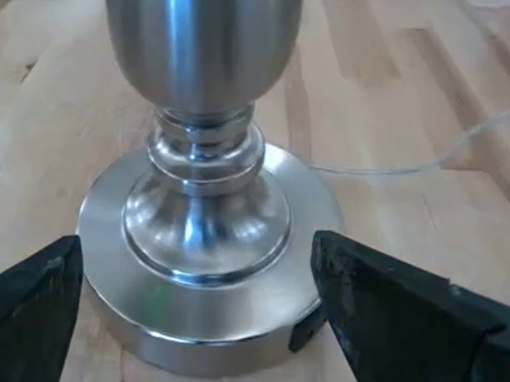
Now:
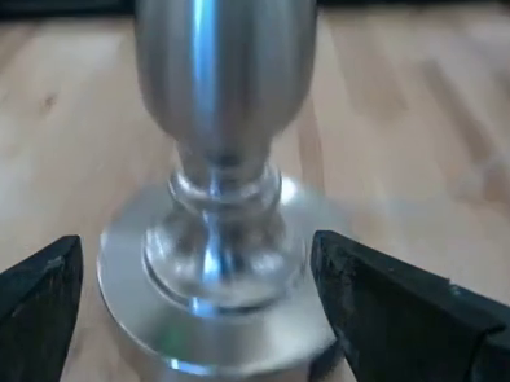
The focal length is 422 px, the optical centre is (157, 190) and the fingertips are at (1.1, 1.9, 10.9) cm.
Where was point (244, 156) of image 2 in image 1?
[225, 121]
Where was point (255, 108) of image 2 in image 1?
[237, 69]
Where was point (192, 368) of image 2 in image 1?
[173, 336]
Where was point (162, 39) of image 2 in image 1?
[135, 1]
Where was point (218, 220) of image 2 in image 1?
[199, 188]
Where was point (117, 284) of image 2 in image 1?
[95, 253]
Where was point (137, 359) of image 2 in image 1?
[118, 328]
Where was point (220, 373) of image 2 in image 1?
[202, 341]
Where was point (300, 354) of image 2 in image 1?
[284, 321]
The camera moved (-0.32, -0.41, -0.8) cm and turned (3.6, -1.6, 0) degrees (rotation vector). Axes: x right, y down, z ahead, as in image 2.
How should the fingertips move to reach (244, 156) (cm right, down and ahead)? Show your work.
Match in image 1: (225, 121)
Lens distortion: small
With the camera's turn undone = (225, 121) rotated by (-3.6, 1.6, 0) degrees = (237, 148)
Parallax in y = 148 − 156 = -8 px, too small to triangulate
Estimated depth ≈ 14.4 cm
Right of the camera = (x − centre x) × depth ÷ focal length = (244 − 157) × 14.4 ÷ 422 = 3.0 cm
Down from the camera = (y − centre y) × depth ÷ focal length = (156 − 190) × 14.4 ÷ 422 = -1.2 cm
Offset = (right, down, depth) − fingertips = (3.0, -1.2, 14.4) − (1.1, 1.9, 10.9) = (1.9, -3.1, 3.5) cm
If I closed now, would that point be between the fingertips? no
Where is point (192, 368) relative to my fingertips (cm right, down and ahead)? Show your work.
Match in image 1: (173, 336)
Lens distortion: small
With the camera's turn undone = (173, 336) rotated by (-3.6, 1.6, 0) degrees = (185, 367)
Parallax in x = 185 − 192 = -7 px, too small to triangulate
Estimated depth ≈ 16.6 cm
Right of the camera = (x − centre x) × depth ÷ focal length = (192 − 157) × 16.6 ÷ 422 = 1.4 cm
Down from the camera = (y − centre y) × depth ÷ focal length = (368 − 190) × 16.6 ÷ 422 = 7.0 cm
Offset = (right, down, depth) − fingertips = (1.4, 7.0, 16.6) − (1.1, 1.9, 10.9) = (0.3, 5.1, 5.7) cm
If I closed now, would that point be between the fingertips? no
